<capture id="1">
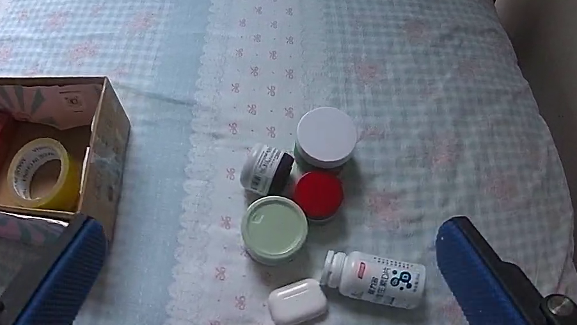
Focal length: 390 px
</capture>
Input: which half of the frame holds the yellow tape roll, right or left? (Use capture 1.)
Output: Left.
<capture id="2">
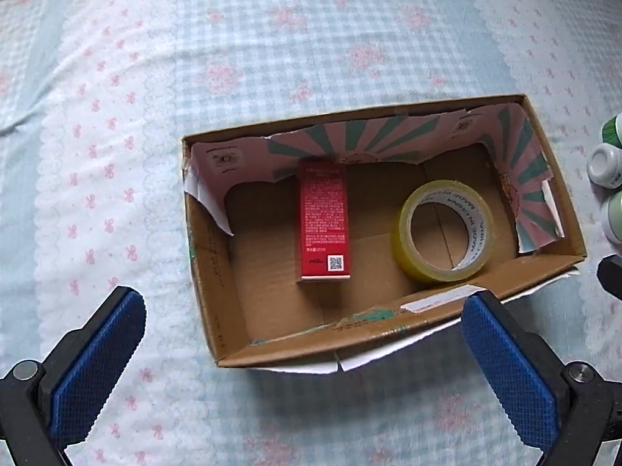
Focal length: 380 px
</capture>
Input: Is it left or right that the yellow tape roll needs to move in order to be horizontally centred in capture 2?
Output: Left.
